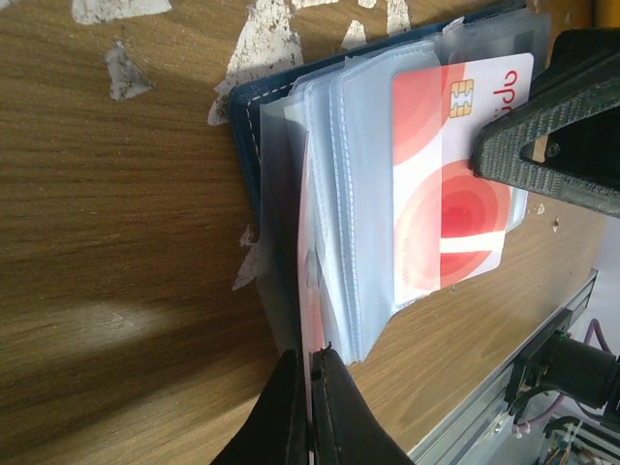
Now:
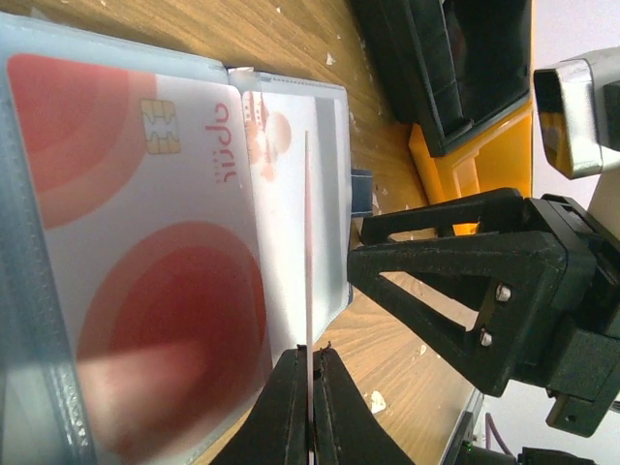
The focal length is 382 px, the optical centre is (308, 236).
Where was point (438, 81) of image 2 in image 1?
out of view
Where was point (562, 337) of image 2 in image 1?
out of view
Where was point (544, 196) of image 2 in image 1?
out of view
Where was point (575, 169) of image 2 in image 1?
out of view
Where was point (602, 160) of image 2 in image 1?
out of view
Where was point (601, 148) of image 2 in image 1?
out of view
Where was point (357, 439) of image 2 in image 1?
on the gripper
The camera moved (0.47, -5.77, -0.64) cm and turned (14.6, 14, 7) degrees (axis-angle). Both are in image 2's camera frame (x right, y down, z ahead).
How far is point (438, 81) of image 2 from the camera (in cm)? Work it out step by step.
In image 1: out of view, so can't triangulate
Depth by eye ≈ 20.2 cm
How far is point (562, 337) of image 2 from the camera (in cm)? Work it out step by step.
In image 1: out of view, so can't triangulate
Depth by eye ≈ 13.0 cm
